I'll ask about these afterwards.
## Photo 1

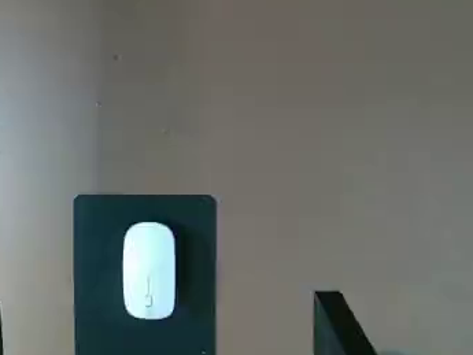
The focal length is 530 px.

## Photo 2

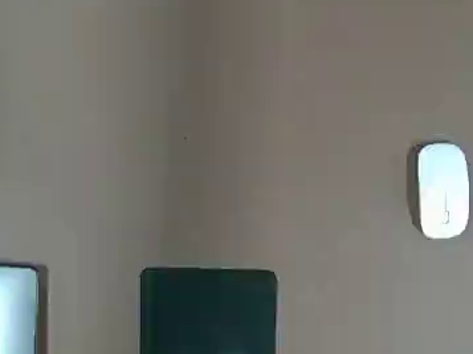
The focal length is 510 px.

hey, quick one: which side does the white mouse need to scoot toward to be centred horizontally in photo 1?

right

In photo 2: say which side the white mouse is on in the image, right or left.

right

